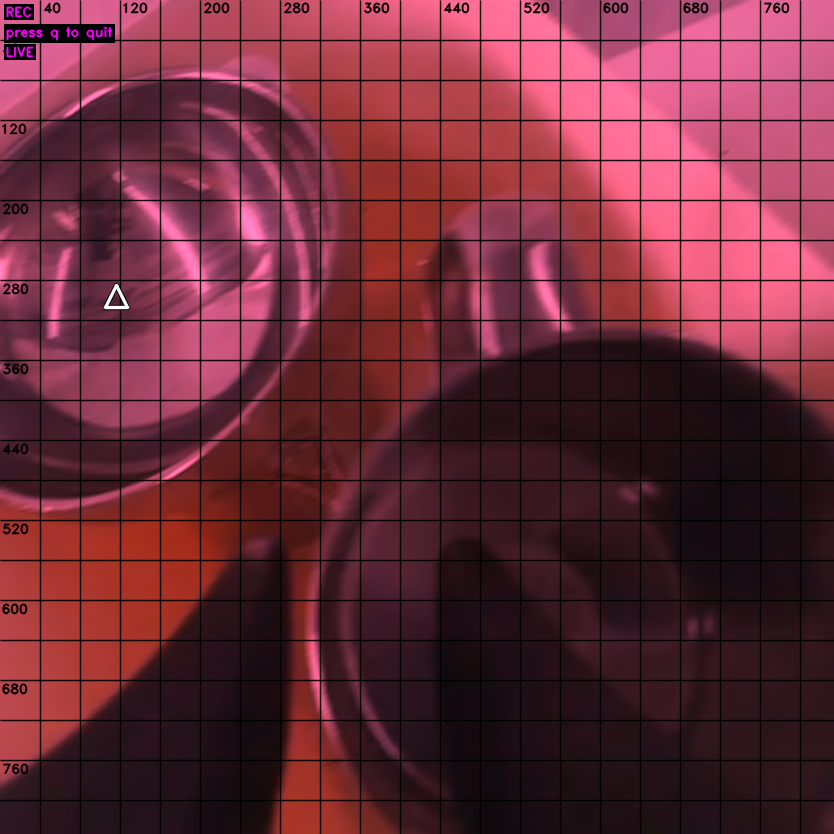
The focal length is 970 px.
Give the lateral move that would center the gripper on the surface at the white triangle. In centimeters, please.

left 6.3 cm

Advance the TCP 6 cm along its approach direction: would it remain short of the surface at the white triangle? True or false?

true

